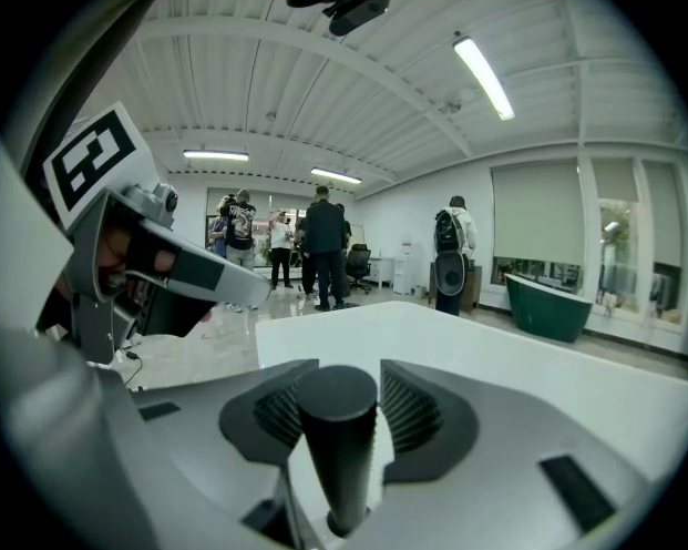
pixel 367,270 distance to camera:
3727 mm
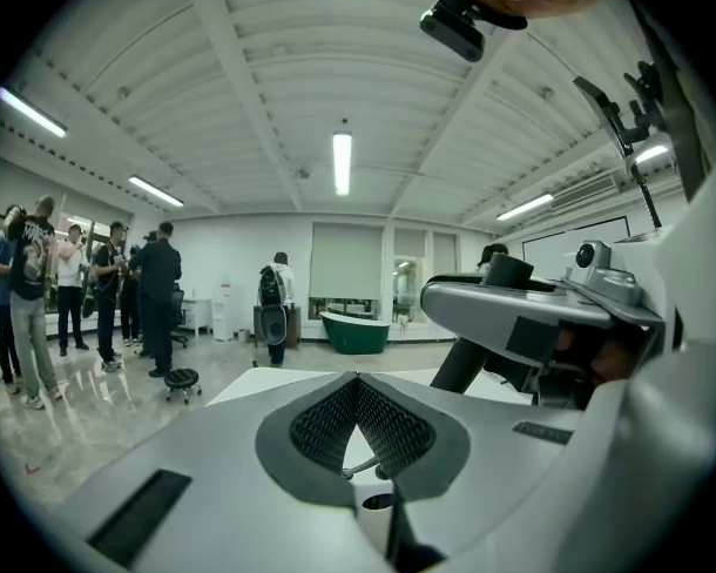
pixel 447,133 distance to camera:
1423 mm
